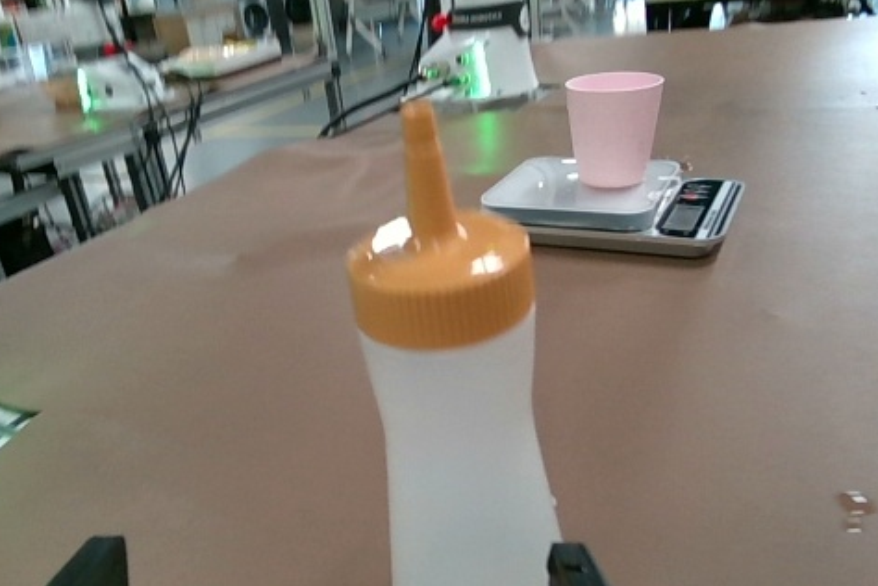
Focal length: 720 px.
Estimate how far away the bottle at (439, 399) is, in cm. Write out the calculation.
Real size ≈ 4.3 cm
Edges: (379, 406), (532, 389)
Apparent size = √((532 − 379)² + (406 − 389)²) = 154 px
Distance = focal length × real size ÷ apparent size = 720 × 4.3 ÷ 154 = 20.1 cm
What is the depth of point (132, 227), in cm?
80.0
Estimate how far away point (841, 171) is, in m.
0.67
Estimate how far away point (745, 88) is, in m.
1.03
